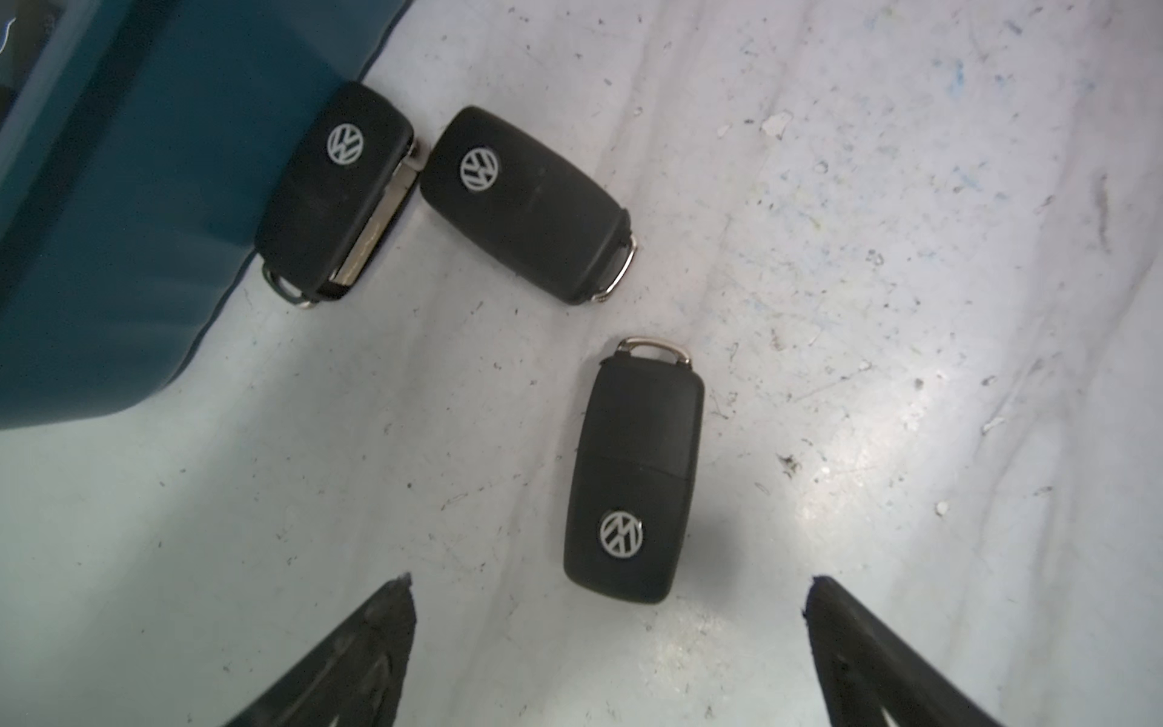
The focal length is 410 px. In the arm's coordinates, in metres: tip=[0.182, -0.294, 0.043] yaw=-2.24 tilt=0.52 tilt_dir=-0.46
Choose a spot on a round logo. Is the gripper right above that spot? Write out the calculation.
Round logo: at (619, 531)
Where the gripper would land: (598, 563)
Offset right in the picture ~ 0.006 m
Offset up in the picture ~ 0.009 m
Picture right, in the arm's axes = (cos(yaw), sin(yaw)) = (cos(-2.24), sin(-2.24)) = (-0.620, -0.784)
Picture up, in the arm's axes = (-sin(yaw), cos(yaw)) = (0.784, -0.620)
Move = offset right * picture right + offset up * picture up = 0.006 * (-0.620, -0.784) + 0.009 * (0.784, -0.620) = (0.003, -0.010) m
Target = tip + move = (0.182, -0.294) + (0.003, -0.010) = (0.185, -0.304) m
Distance to move = sqrt(0.003**2 + (-0.010)**2) = 0.010 m
Lined up (within 0.02 m)? 0.010 < 0.02, so yes
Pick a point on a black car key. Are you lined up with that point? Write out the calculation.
Black car key: at (632, 491)
Where the gripper would land: (598, 563)
Offset right in the picture ~ 0.009 m
Offset up in the picture ~ 0.019 m
Picture right, in the arm's axes = (cos(yaw), sin(yaw)) = (cos(-2.24), sin(-2.24)) = (-0.620, -0.784)
Picture up, in the arm's axes = (-sin(yaw), cos(yaw)) = (0.784, -0.620)
Move = offset right * picture right + offset up * picture up = 0.009 * (-0.620, -0.784) + 0.019 * (0.784, -0.620) = (0.009, -0.019) m
Target = tip + move = (0.182, -0.294) + (0.009, -0.019) = (0.191, -0.313) m
Distance to move = sqrt(0.009**2 + (-0.019)**2) = 0.021 m
Lined up (within 0.02 m)? 0.021 >= 0.02, so no
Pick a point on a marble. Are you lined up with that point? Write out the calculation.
Marble: at (886, 177)
Where the gripper would land: (598, 563)
Offset right in the picture ~ 0.082 m
Offset up in the picture ~ 0.099 m
Picture right, in the arm's axes = (cos(yaw), sin(yaw)) = (cos(-2.24), sin(-2.24)) = (-0.620, -0.784)
Picture up, in the arm's axes = (-sin(yaw), cos(yaw)) = (0.784, -0.620)
Move = offset right * picture right + offset up * picture up = 0.082 * (-0.620, -0.784) + 0.099 * (0.784, -0.620) = (0.027, -0.126) m
Target = tip + move = (0.182, -0.294) + (0.027, -0.126) = (0.209, -0.420) m
Distance to move = sqrt(0.027**2 + (-0.126)**2) = 0.129 m
Lined up (within 0.02 m)? 0.129 >= 0.02, so no
